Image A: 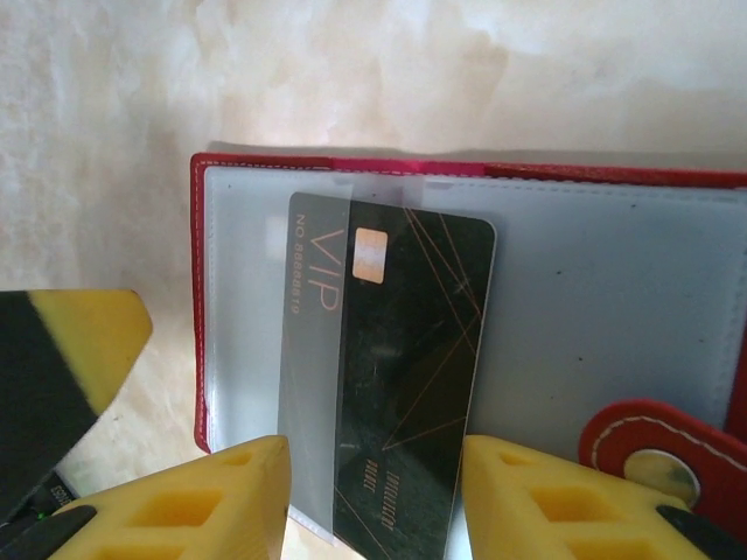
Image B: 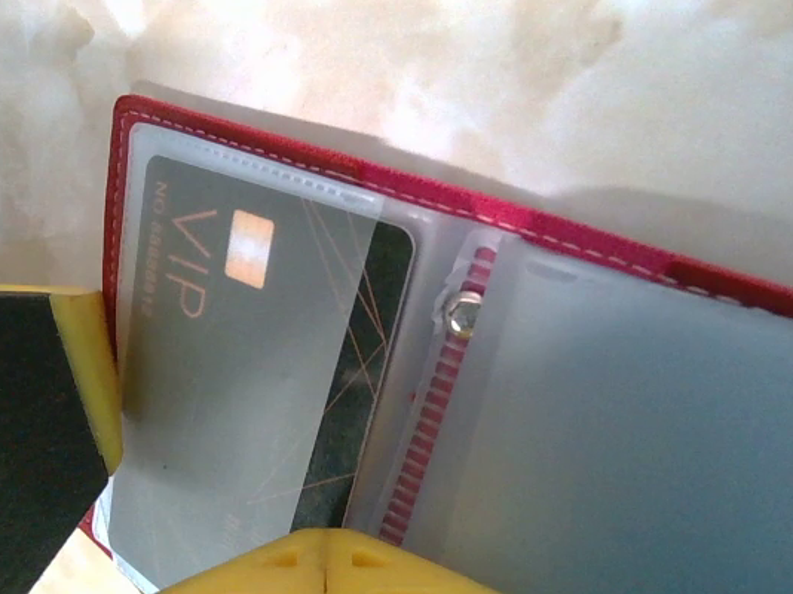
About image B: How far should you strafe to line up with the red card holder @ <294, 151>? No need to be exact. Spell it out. Five millimetres to the left.
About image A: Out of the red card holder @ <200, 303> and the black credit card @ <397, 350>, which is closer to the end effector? The black credit card.
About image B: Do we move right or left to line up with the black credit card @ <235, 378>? Left.
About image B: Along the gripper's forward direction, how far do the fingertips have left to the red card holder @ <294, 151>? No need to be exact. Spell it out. Thirty millimetres.
